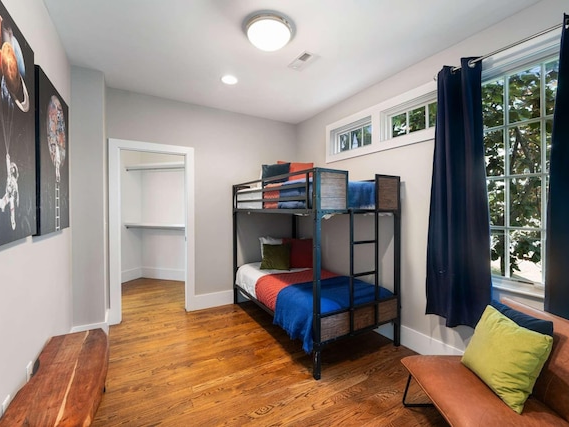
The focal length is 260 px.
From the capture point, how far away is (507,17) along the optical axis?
1.81m

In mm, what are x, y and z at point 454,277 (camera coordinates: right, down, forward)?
(1305, 492, 1997)

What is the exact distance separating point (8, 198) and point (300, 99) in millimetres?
2838

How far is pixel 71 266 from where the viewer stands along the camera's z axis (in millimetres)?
2554

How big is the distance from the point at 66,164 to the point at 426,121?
3171 mm

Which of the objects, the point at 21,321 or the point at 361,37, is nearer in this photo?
the point at 21,321

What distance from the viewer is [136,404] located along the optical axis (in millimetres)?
1796

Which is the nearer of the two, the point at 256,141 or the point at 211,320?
the point at 211,320

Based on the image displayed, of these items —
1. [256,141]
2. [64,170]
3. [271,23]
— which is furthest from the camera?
[256,141]

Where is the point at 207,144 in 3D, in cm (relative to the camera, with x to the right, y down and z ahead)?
(-102, -92, 353)

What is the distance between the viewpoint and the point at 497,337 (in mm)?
1381

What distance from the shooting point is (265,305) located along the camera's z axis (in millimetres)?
2791

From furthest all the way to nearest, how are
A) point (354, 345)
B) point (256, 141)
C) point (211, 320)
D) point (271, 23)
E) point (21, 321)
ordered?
point (256, 141) → point (211, 320) → point (354, 345) → point (271, 23) → point (21, 321)

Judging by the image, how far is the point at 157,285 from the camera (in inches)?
180

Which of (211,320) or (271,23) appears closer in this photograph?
(271,23)

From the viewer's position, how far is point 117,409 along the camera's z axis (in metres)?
1.75

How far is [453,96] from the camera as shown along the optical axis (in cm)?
201

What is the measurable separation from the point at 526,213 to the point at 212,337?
2911mm

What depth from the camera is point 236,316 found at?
3.26 m

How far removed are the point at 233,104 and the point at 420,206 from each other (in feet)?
8.39

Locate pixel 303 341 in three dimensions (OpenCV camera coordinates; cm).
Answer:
(16, 105, 216)

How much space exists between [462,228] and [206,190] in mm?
2881

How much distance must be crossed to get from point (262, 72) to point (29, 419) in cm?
282
